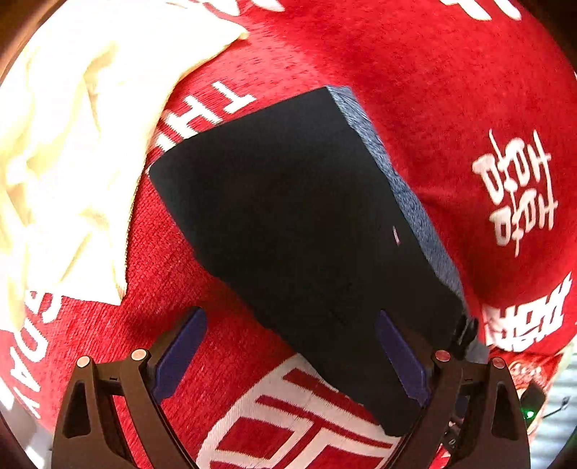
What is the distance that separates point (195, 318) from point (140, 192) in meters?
0.09

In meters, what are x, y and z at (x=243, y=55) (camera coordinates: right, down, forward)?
(-0.042, -0.196, 0.168)

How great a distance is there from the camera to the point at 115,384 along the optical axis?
2.04 inches

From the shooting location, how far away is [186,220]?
12.9 centimetres

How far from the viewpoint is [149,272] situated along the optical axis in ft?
0.39

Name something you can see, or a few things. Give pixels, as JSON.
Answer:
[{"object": "red blanket", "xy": [451, 108]}, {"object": "crumpled cream cloth", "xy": [65, 144]}]

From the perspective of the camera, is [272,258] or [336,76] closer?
[272,258]

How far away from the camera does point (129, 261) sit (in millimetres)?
112

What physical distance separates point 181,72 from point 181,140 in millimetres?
70

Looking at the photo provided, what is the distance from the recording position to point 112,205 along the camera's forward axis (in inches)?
4.22

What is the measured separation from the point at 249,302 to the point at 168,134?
13.3 centimetres

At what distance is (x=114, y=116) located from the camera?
0.11 meters

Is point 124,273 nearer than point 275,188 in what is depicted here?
Yes

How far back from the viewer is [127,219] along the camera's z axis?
11.2 centimetres

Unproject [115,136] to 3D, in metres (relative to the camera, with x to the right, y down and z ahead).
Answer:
(-0.116, -0.074, 0.107)

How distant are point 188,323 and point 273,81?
222 mm

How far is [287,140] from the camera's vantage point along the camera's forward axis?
0.546 feet

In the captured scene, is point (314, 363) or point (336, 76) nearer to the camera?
point (314, 363)
